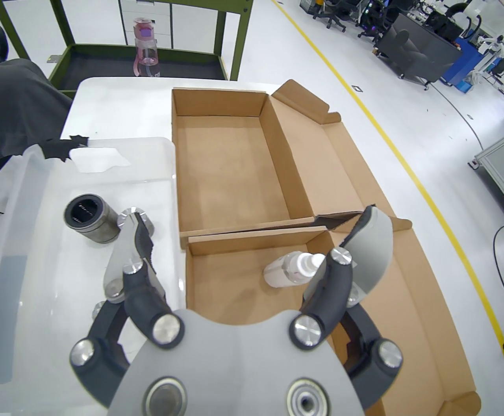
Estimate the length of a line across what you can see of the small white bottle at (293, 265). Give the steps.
Physical span ≈ 4.1 cm
Edges: (292, 251), (296, 285)
Span in the image = √((296 - 292)² + (285 - 251)²) = 34 px
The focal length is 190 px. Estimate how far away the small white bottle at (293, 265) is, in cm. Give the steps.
Depth = focal length · physical span / span in the image = 190 · 4.1 / 34 = 22.9 cm
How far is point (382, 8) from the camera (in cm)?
268.8
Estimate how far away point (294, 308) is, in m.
0.296
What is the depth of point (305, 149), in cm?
39.7
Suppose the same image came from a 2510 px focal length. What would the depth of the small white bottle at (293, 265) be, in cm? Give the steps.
Depth = focal length · physical span / span in the image = 2510 · 4.1 / 34 = 302.7 cm
